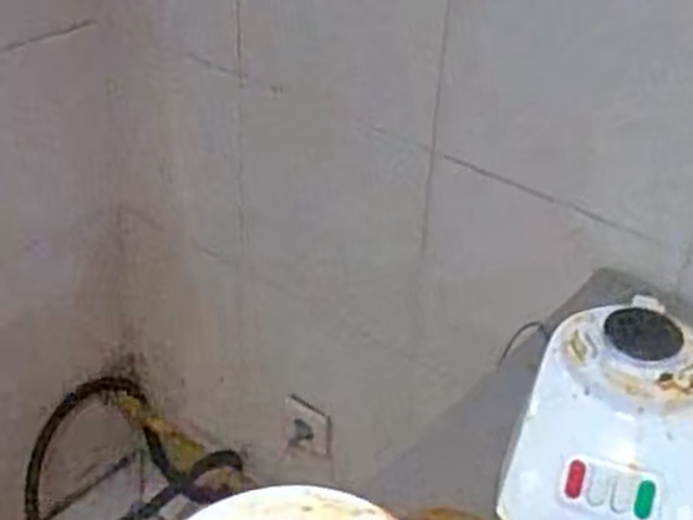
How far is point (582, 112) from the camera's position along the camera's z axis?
936mm

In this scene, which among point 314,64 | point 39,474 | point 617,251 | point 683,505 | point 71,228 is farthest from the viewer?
point 39,474

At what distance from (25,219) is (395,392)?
0.605 metres

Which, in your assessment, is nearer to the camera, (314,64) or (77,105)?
(314,64)

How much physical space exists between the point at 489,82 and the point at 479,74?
0.014 meters

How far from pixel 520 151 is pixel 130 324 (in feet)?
2.479

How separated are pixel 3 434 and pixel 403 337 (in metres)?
0.725

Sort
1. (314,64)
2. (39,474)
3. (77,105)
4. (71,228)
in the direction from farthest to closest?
(39,474) → (71,228) → (77,105) → (314,64)

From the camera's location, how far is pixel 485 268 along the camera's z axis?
1.098m

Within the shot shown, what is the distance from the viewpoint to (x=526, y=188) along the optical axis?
1015mm

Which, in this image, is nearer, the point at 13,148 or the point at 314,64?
the point at 314,64

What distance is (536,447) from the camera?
63.8 centimetres

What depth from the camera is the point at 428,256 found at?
1.150 m

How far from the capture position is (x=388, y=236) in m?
1.230

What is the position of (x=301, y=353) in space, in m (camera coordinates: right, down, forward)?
(-0.067, 0.140, 1.424)

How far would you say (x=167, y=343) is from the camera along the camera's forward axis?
1.503 m

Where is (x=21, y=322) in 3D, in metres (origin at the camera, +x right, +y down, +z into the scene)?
(-0.512, 0.098, 1.511)

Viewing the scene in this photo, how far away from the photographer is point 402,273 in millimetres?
1193

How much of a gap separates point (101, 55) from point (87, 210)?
0.999ft

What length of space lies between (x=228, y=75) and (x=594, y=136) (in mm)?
452

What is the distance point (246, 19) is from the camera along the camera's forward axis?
1034 millimetres

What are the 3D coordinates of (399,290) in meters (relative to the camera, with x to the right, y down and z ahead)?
(0.069, 0.039, 1.208)

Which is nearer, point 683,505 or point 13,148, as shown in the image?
point 683,505
